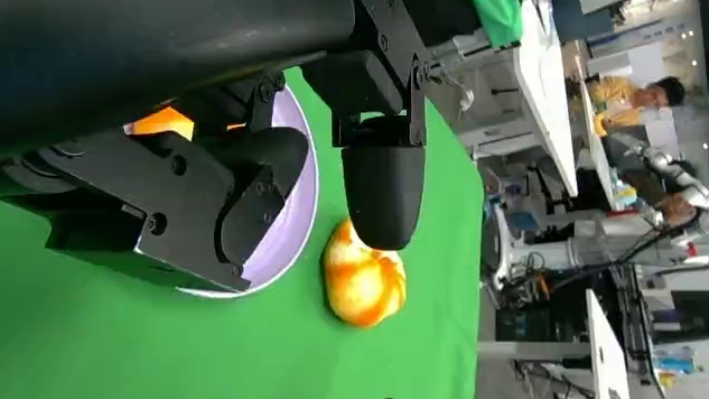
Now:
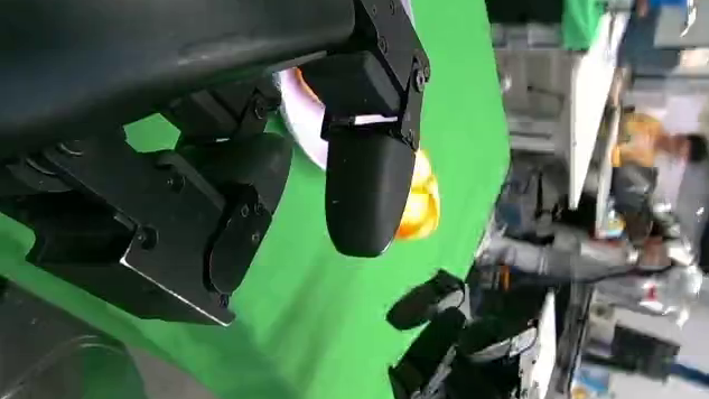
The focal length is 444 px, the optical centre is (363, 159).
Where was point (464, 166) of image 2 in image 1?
[428, 207]
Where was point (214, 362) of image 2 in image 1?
out of view
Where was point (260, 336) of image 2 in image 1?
out of view
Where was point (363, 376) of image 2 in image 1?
out of view
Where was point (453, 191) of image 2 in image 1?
[425, 239]
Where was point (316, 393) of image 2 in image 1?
out of view
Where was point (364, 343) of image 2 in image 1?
out of view
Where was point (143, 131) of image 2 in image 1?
out of view
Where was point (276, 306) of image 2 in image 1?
out of view
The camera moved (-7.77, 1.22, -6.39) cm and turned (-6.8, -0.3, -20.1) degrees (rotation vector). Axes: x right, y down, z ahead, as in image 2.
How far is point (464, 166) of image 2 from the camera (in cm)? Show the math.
Match in image 1: (428, 207)
Lens distortion: small
Corrected for the turn = (428, 207) rotated by (6.8, 0.3, 20.1) degrees = (419, 175)
Parallax in x = 419 - 464 = -45 px
Pixels from centre = 419 - 363 = 56 px
Depth = (focal length * move right - pixels from centre * move ahead) / parallax = (444 * (-7.77) - 56 * (-6.39)) / (-45) = (-3449.88 - (-357.84)) / (-45) = -3092.04 / (-45) = 68.7 cm
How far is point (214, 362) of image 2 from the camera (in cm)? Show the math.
Match in image 1: out of view, so can't triangulate
Estimated depth ≈ 31.5 cm
